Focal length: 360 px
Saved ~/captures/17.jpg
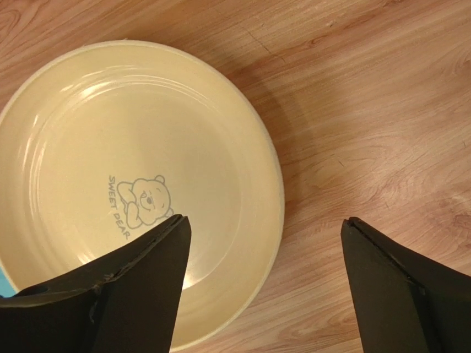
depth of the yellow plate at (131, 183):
9.8 inches
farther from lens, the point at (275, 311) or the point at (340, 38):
The point at (275, 311)
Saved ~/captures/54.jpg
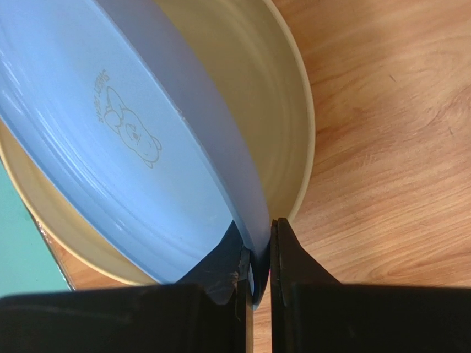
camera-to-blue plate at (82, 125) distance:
7.0 inches
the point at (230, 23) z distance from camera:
7.3 inches
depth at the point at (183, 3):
7.5 inches
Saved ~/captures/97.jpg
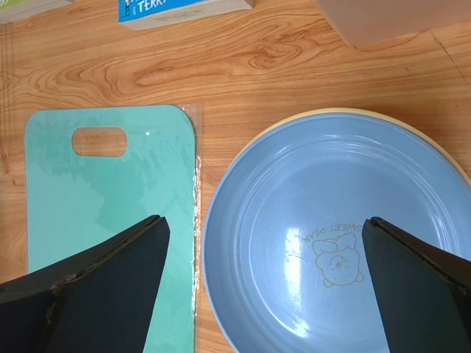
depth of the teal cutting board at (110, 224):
15.2 inches
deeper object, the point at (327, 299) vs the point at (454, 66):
The point at (327, 299)
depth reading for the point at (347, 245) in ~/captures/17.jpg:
5.4 inches
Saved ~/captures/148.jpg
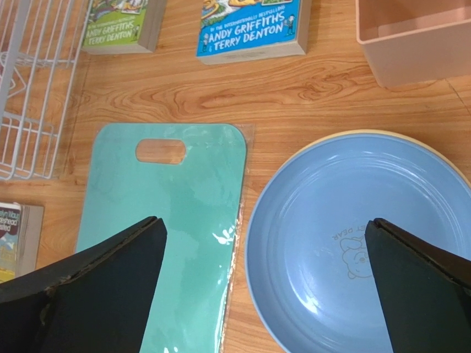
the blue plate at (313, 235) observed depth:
12.6 inches
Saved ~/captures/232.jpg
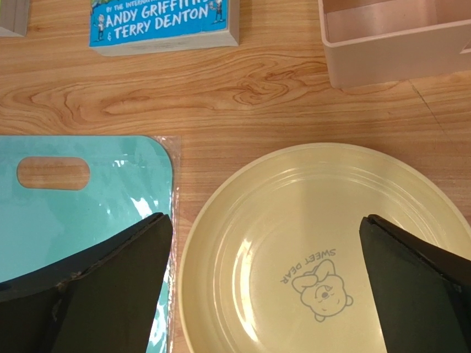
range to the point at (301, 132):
11.0 inches
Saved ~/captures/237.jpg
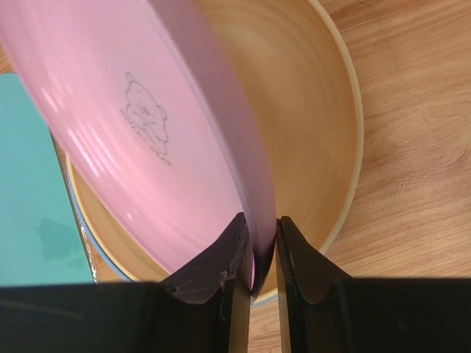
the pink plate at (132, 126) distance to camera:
7.2 inches
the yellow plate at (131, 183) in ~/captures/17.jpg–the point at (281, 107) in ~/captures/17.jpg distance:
4.5 inches
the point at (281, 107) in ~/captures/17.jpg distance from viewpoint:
9.0 inches
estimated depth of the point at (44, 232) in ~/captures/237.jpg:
12.2 inches
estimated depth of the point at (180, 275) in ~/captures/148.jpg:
16.2 inches
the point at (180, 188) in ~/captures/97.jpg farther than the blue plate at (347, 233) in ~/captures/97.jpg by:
3.5 inches
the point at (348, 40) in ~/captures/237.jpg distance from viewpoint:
8.4 inches
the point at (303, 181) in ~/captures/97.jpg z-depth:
10.4 inches
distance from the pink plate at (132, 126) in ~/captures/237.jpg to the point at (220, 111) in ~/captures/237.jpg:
3.8 inches
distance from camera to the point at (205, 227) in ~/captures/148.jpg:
15.8 inches
